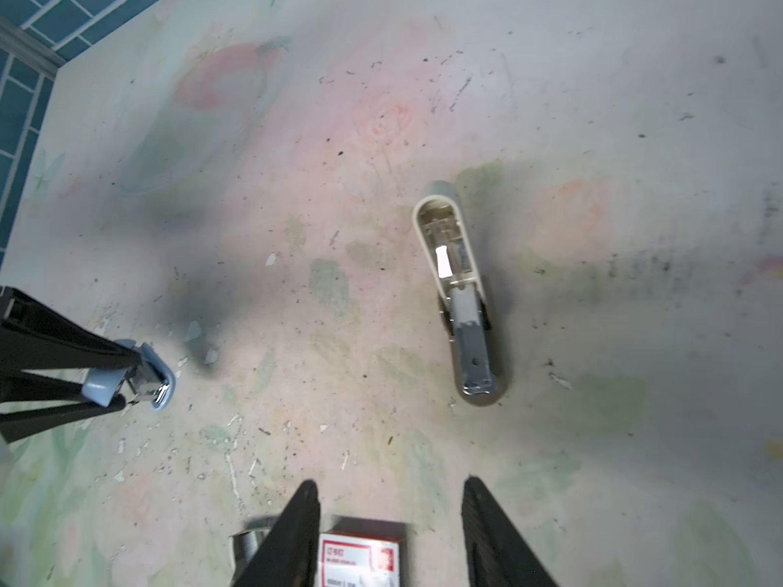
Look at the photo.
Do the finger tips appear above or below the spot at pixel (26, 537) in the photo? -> Above.
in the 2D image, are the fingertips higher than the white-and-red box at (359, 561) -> Yes.
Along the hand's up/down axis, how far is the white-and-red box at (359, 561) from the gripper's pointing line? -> Down by 115 millimeters.
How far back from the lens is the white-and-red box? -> Roughly 185 millimeters.
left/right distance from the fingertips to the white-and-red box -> Left by 13 millimeters.
